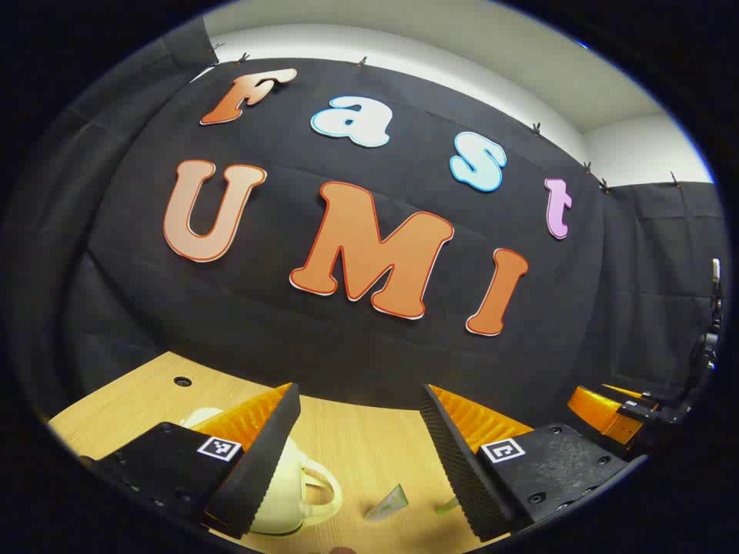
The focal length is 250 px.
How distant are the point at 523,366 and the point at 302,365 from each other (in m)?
0.817

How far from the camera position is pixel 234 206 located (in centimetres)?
59.2

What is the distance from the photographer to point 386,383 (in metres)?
0.721

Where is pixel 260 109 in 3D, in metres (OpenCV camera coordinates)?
(-0.338, -0.608, 0.552)

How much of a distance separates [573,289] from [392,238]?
78.5 cm

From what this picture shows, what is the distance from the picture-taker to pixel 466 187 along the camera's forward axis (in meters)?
0.646

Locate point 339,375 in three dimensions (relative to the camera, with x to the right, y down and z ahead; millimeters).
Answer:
(-93, 351, 710)

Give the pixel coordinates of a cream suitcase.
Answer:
(290, 496)

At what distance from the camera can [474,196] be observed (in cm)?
65.2

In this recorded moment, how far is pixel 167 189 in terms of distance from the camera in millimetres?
539

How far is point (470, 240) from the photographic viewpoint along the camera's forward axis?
2.191ft

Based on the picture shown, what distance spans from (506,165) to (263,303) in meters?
0.906

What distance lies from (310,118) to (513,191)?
0.683 m

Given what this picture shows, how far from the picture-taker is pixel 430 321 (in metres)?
0.692

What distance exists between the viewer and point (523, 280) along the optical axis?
2.359ft
